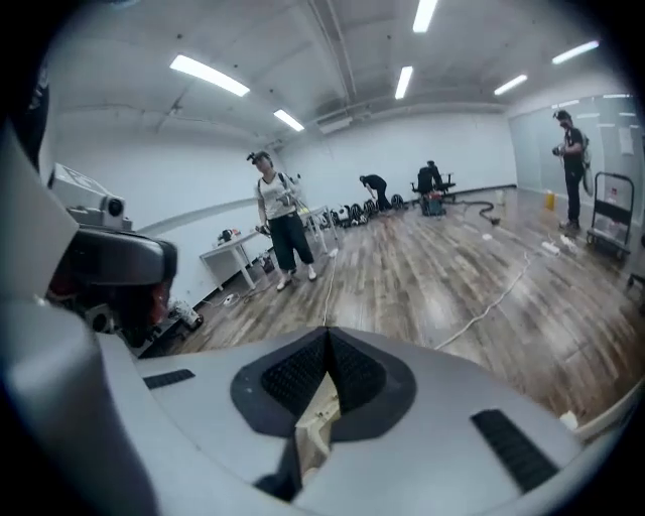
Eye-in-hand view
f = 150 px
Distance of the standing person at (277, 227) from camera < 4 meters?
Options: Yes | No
Yes
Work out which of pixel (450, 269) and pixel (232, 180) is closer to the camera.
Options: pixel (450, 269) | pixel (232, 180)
pixel (450, 269)
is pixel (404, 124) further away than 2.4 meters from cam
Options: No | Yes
Yes
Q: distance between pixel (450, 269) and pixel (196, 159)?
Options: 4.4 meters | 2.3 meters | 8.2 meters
4.4 meters
